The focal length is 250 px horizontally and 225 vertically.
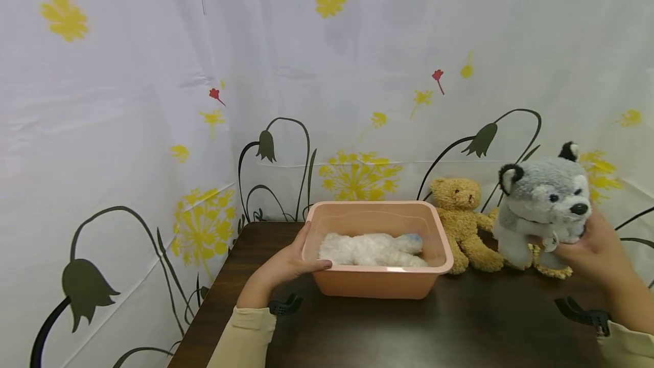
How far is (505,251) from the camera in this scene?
0.481 m

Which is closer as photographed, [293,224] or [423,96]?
[423,96]

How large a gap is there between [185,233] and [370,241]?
0.459 m

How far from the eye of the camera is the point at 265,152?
74.3 cm

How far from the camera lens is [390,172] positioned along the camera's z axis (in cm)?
76.5

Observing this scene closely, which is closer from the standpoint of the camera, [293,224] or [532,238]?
[532,238]

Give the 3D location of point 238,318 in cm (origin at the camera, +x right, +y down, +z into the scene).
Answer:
(-17.2, 25.9, 43.4)

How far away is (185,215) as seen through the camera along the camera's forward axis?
620 mm

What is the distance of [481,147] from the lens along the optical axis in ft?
2.319

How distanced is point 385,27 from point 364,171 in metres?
0.398

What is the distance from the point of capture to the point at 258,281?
45.9cm

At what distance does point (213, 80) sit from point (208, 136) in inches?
5.61

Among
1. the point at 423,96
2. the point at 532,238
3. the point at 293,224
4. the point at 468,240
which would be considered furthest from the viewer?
the point at 293,224

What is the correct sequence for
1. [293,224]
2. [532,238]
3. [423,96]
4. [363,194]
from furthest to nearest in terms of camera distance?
[293,224] > [363,194] > [423,96] > [532,238]

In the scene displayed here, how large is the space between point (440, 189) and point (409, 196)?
0.108 meters

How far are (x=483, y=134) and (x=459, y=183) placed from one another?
0.528 feet

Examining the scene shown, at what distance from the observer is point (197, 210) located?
64.3 cm

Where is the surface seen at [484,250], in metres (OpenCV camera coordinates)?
(0.385, 0.192, 0.652)

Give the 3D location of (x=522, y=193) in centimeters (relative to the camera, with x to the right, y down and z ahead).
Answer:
(28.3, 1.5, 38.1)

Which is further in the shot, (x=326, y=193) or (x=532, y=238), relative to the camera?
(x=326, y=193)

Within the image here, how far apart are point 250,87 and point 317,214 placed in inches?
15.51

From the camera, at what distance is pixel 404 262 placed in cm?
64.0

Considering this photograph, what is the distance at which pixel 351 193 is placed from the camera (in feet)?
2.653
